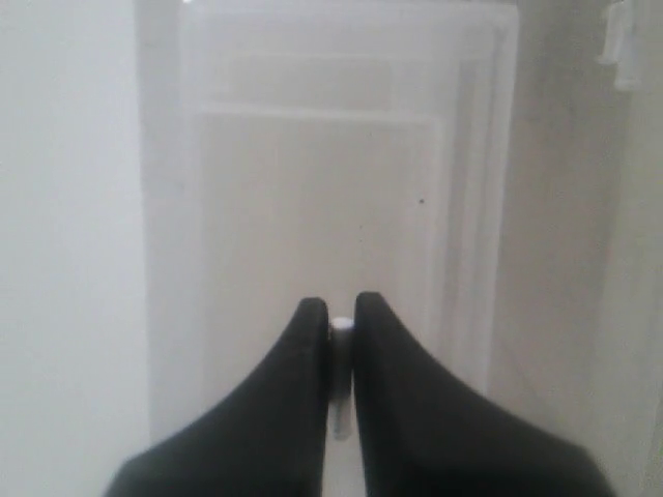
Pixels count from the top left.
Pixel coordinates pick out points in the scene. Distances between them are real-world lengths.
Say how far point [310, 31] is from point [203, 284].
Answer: 3.4 inches
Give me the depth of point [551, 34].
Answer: 6.0 inches
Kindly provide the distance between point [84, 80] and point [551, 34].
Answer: 5.6 inches
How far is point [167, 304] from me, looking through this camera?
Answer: 6.7 inches
